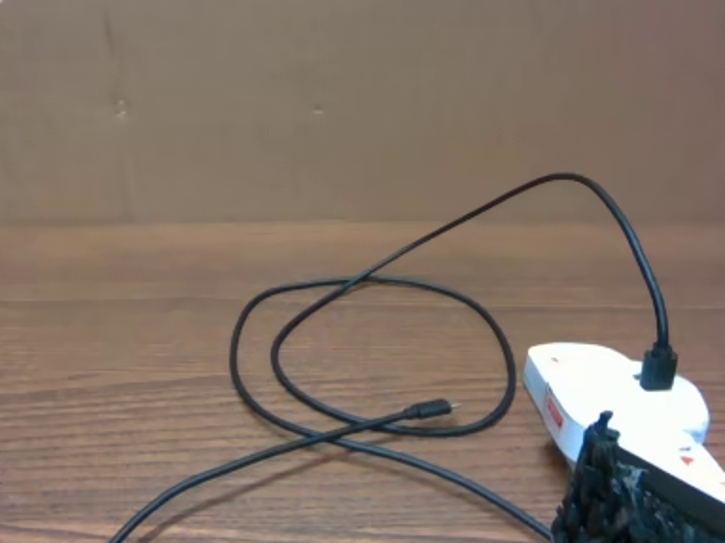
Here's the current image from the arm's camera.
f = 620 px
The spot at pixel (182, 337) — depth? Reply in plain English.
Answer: Depth: 43.8 centimetres.
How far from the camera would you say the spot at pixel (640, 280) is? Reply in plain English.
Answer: It's 54.5 centimetres away.
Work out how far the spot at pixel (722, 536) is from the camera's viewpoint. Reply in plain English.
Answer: I'd estimate 7.1 centimetres.
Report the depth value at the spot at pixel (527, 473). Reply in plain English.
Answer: 34.6 centimetres.
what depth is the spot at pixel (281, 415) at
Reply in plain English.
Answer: I'd say 37.2 centimetres.
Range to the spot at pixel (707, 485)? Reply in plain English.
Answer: It's 29.5 centimetres away.
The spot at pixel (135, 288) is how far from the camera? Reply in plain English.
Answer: 49.5 centimetres or so.
